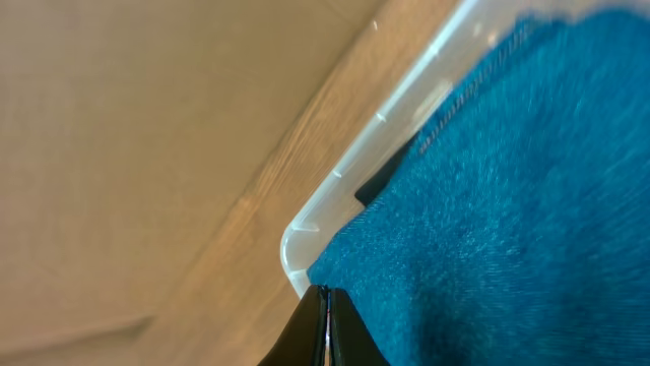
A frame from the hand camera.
(1) closer one? the surface at <304, 159> / the surface at <318, 192>
Reply in plain English.
Solution: In the depth comparison of the surface at <304, 159> and the surface at <318, 192>, the closer one is the surface at <318, 192>.
(2) Depth estimate for the surface at <166, 179>, please. In millimeters, please. Reply in plain English.
Solution: In camera coordinates, the surface at <166, 179> has a depth of 436 millimetres.
(3) Compare the depth of the surface at <285, 318> and the surface at <600, 282>; which is closer to the camera? Reply in plain English.
Solution: In the depth comparison of the surface at <285, 318> and the surface at <600, 282>, the closer one is the surface at <600, 282>.
(4) I need to know: is the surface at <576, 126> over 300 millimetres from the camera? Return a boolean.
Solution: false
(5) Compute the norm of the vector from the surface at <304, 159> to the surface at <166, 179>. In millimeters, please. Reply in plain English.
Solution: The actual distance between the surface at <304, 159> and the surface at <166, 179> is close to 186 millimetres.
(6) how far away is the surface at <308, 151> from the camera in this shot
In millimeters, please. Reply in plain English.
Solution: The image puts the surface at <308, 151> at a depth of 454 millimetres.
